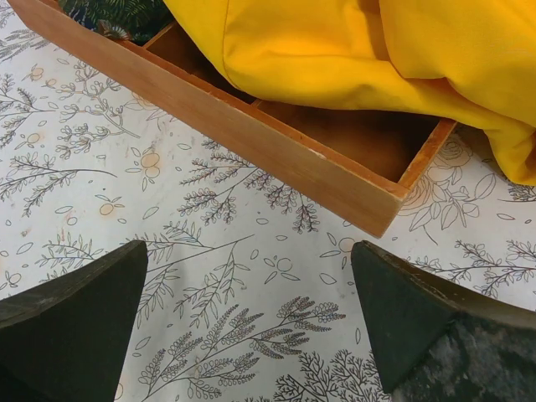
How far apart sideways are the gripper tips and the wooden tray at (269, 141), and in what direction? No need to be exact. 1 centimetre to the right to line up with the wooden tray at (269, 141).
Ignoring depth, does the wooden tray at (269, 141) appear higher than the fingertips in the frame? Yes.
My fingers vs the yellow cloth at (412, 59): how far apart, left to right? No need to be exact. It's 7 centimetres to the right.
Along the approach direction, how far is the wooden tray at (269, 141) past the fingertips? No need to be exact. 7 centimetres from the fingertips.
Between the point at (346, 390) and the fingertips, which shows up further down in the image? The point at (346, 390) is further down in the image.
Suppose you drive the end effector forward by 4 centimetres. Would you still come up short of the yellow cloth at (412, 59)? yes
